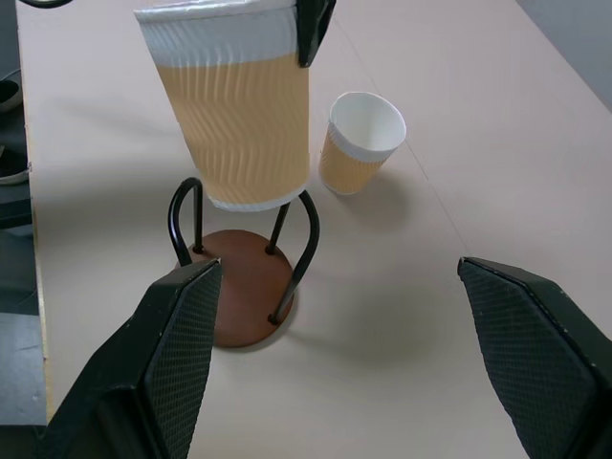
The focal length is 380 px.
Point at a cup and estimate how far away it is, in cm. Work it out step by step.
Pixel: (366, 129)
Endpoints: (321, 177), (386, 100)
Size in the image = √((386 − 321)² + (177 − 100)²) = 101 px
Physical size ≈ 9.7 cm
Distance = focal length × physical size / size in the image = 380 × 9.7 / 101 = 36.5 cm
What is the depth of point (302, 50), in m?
0.155
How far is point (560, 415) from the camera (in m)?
0.064
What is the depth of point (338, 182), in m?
0.382
